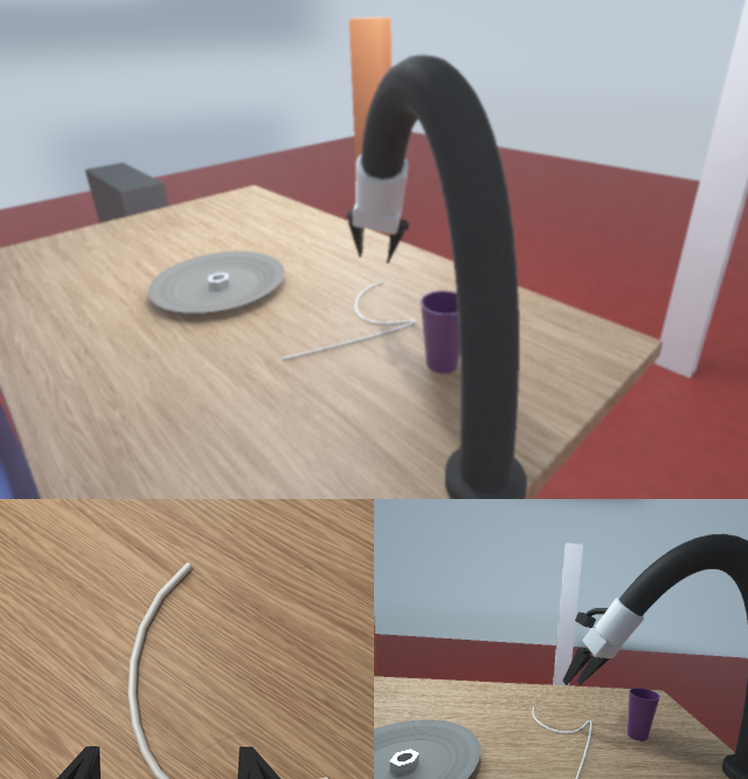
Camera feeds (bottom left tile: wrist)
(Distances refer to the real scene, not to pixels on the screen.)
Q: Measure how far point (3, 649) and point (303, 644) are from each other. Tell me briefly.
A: Around 20.0 centimetres, point to point.
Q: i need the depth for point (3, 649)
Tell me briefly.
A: Somewhere near 28.2 centimetres.
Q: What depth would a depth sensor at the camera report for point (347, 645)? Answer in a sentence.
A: Point (347, 645) sits about 25.1 centimetres away.
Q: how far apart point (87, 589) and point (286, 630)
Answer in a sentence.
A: My estimate is 13.7 centimetres.
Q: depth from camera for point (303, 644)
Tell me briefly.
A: Maybe 25.5 centimetres.
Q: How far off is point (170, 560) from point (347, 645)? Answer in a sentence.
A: That's roughly 12.6 centimetres.
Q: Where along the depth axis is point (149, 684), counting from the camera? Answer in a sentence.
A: It's roughly 26.2 centimetres from the lens.
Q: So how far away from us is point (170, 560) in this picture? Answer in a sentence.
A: The camera is 28.2 centimetres from point (170, 560).
